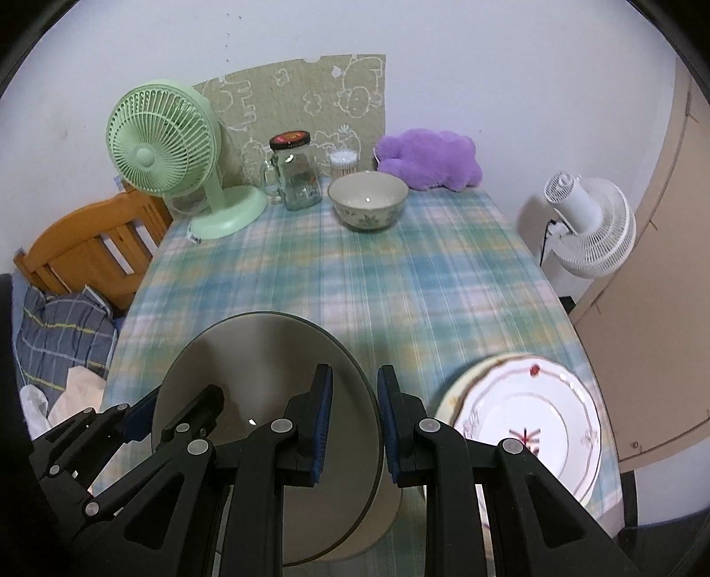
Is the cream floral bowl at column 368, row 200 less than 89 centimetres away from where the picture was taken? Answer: Yes.
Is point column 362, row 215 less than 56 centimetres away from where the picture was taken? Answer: Yes.
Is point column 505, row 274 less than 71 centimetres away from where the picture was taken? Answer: Yes.
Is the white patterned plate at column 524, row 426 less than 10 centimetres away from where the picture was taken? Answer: No.
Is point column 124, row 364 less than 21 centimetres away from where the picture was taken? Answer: No.
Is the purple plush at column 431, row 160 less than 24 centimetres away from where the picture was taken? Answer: No.
